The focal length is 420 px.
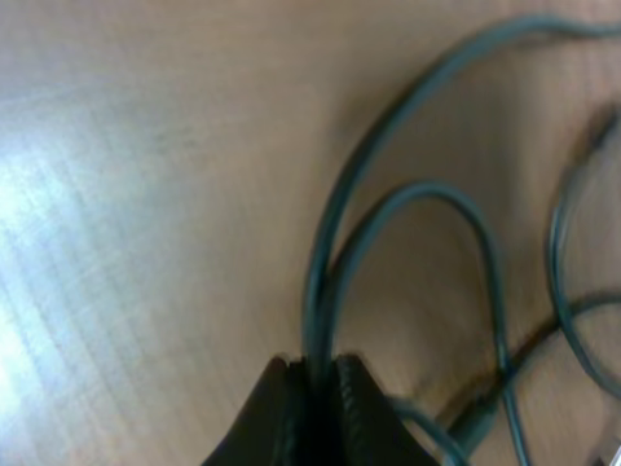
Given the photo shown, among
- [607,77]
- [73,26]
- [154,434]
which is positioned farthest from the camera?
[607,77]

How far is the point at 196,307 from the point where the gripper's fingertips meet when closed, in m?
0.06

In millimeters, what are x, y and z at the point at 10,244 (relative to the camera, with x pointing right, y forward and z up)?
(-88, 123, -3)

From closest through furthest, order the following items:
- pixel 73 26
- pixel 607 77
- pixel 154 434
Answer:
1. pixel 73 26
2. pixel 154 434
3. pixel 607 77

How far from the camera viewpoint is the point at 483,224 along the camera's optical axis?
15.8cm

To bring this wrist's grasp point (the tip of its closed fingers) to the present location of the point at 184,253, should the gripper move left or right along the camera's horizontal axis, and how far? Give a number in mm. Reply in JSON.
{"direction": "left", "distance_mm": 40}

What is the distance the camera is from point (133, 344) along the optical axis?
13.4 centimetres

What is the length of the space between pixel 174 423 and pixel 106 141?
0.09 meters

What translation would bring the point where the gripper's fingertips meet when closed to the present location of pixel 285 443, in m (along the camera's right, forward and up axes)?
(-0.004, -0.029, 0.001)

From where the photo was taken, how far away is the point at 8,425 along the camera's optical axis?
0.13 m

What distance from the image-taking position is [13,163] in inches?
4.73

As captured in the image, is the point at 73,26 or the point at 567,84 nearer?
the point at 73,26

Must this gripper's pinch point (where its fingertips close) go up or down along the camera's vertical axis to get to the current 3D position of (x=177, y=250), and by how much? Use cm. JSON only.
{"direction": "up", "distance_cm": 2.9}

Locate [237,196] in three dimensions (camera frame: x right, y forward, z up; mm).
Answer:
(-24, 136, 12)

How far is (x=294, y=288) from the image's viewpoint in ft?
0.47

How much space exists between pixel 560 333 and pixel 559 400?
0.100 ft

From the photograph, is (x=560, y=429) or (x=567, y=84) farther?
(x=560, y=429)

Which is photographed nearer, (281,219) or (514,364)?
(281,219)

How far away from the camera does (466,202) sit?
0.508 ft

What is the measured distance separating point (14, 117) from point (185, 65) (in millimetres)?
50

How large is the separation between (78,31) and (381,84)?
0.09 meters

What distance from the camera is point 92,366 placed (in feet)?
0.43

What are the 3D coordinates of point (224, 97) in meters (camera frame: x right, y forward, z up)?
(-0.027, 0.131, 0.042)

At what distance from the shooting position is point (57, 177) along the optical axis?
123 millimetres

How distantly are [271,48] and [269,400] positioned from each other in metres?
0.11

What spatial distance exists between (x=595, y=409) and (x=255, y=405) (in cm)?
18.3

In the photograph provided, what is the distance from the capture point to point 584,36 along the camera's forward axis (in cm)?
15.7
